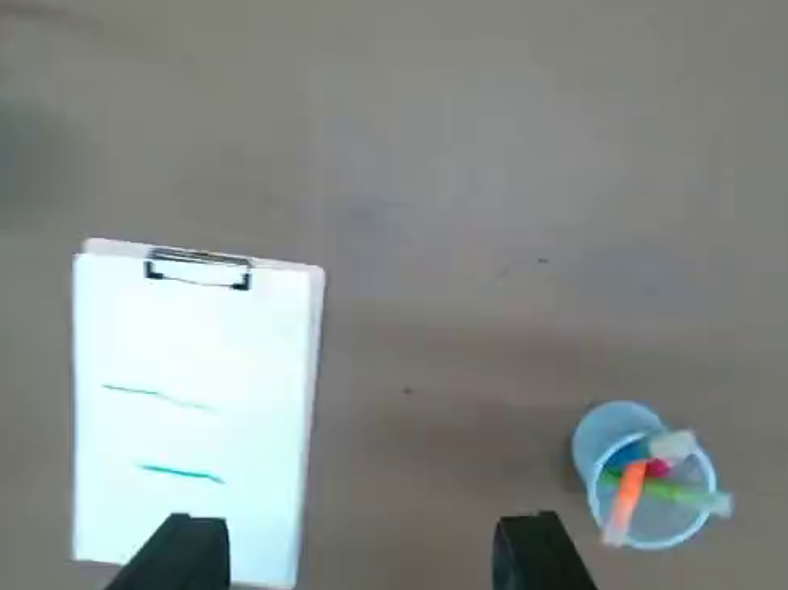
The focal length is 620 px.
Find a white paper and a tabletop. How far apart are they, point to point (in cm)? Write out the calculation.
White paper: at (192, 331), depth ≈ 55.5 cm
Tabletop: at (401, 306), depth ≈ 53.8 cm
Offset in the image plane ≈ 18.8 cm
Depth offset = 55.5 - 53.8 = 1.7 cm
Straight-line distance = √(offset in the image plane² + depth offset²) = √(18.8² + 1.7²) = 18.9 cm
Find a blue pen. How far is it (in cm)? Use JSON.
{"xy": [627, 455], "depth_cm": 47.6}
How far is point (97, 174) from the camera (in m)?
0.55
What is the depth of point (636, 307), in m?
0.52
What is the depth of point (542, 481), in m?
0.55
